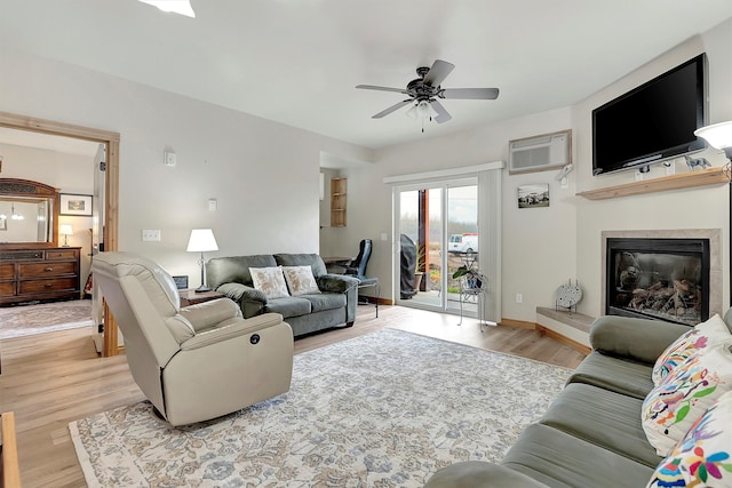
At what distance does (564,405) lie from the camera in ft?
4.72

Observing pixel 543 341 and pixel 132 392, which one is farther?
pixel 543 341

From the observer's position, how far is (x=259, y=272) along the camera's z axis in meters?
4.00

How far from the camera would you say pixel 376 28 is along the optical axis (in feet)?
8.27

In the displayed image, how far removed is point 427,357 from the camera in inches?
129

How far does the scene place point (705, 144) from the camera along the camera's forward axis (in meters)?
2.57

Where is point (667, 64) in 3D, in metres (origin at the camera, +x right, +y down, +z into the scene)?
(2.54, -1.51, 2.90)

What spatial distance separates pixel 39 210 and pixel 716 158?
9.11 metres

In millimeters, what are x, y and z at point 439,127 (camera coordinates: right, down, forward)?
(1043, -1649, 4871)

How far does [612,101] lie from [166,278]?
13.6 ft

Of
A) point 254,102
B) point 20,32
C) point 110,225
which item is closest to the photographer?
point 20,32

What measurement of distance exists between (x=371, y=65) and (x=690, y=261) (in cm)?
312

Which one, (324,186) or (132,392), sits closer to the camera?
(132,392)

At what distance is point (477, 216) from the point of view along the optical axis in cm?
490

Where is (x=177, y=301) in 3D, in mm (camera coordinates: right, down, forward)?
(-1115, 339, 2043)

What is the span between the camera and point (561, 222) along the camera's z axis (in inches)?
165

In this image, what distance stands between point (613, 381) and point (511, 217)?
10.6 feet

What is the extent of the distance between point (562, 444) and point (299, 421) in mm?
1511

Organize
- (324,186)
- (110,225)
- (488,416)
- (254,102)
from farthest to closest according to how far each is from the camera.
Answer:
(324,186)
(254,102)
(110,225)
(488,416)

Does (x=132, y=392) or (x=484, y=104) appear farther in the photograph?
(x=484, y=104)

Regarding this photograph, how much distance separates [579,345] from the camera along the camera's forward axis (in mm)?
3500

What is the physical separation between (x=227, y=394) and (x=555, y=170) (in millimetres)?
4212

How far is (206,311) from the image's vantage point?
255 cm
